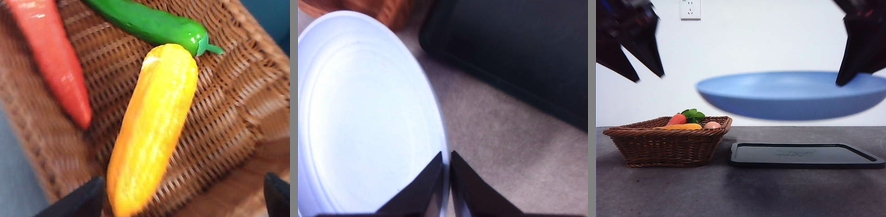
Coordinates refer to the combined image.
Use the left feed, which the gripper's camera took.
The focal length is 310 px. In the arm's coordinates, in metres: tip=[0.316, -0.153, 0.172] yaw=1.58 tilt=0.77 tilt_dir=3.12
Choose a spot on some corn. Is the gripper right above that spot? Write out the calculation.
Corn: at (150, 123)
Going straight down, the gripper lands at: (184, 213)
Gap right in the image ≈ -0.024 m
Gap up in the image ≈ 0.060 m
Image right, in the arm's axes = (cos(yaw), sin(yaw)) = (cos(1.58), sin(1.58)) = (-0.009, 1.000)
Image up, in the arm's axes = (-sin(yaw), cos(yaw)) = (-1.000, -0.009)
Move = gap right × image right + gap up × image up = -0.024 × (-0.009, 1.000) + 0.060 × (-1.000, -0.009) = (-0.060, -0.025) m
New position = tip + move = (0.316, -0.153) + (-0.060, -0.025) = (0.256, -0.178) m
Distance to move = √((-0.060)² + (-0.025)²) = 0.065 m
Lined up (within 0.02 m)? 0.065 ≥ 0.02, so no
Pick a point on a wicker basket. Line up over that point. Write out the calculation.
Wicker basket: at (249, 114)
Going straight down, the gripper lands at: (184, 213)
Gap right in the image ≈ 0.059 m
Gap up in the image ≈ 0.084 m
Image right, in the arm's axes = (cos(yaw), sin(yaw)) = (cos(1.58), sin(1.58)) = (-0.009, 1.000)
Image up, in the arm's axes = (-sin(yaw), cos(yaw)) = (-1.000, -0.009)
Move = gap right × image right + gap up × image up = 0.059 × (-0.009, 1.000) + 0.084 × (-1.000, -0.009) = (-0.085, 0.058) m
New position = tip + move = (0.316, -0.153) + (-0.085, 0.058) = (0.231, -0.095) m
Distance to move = √((-0.085)² + 0.058²) = 0.103 m
Already lined up (within 0.02 m)? 0.103 ≥ 0.02, so no
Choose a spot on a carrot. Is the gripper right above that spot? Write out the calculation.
Carrot: at (45, 40)
Going straight down, the gripper lands at: (184, 213)
Gap right in the image ≈ -0.111 m
Gap up in the image ≈ 0.131 m
Image right, in the arm's axes = (cos(yaw), sin(yaw)) = (cos(1.58), sin(1.58)) = (-0.009, 1.000)
Image up, in the arm's axes = (-sin(yaw), cos(yaw)) = (-1.000, -0.009)
Move = gap right × image right + gap up × image up = -0.111 × (-0.009, 1.000) + 0.131 × (-1.000, -0.009) = (-0.130, -0.112) m
New position = tip + move = (0.316, -0.153) + (-0.130, -0.112) = (0.186, -0.265) m
Distance to move = √((-0.130)² + (-0.112)²) = 0.172 m
Lined up (within 0.02 m)? 0.172 ≥ 0.02, so no
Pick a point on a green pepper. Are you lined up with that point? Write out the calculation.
Green pepper: at (132, 11)
Going straight down, the gripper lands at: (184, 213)
Gap right in the image ≈ -0.045 m
Gap up in the image ≈ 0.173 m
Image right, in the arm's axes = (cos(yaw), sin(yaw)) = (cos(1.58), sin(1.58)) = (-0.009, 1.000)
Image up, in the arm's axes = (-sin(yaw), cos(yaw)) = (-1.000, -0.009)
Move = gap right × image right + gap up × image up = -0.045 × (-0.009, 1.000) + 0.173 × (-1.000, -0.009) = (-0.173, -0.047) m
New position = tip + move = (0.316, -0.153) + (-0.173, -0.047) = (0.143, -0.200) m
Distance to move = √((-0.173)² + (-0.047)²) = 0.179 m
Lined up (within 0.02 m)? 0.179 ≥ 0.02, so no
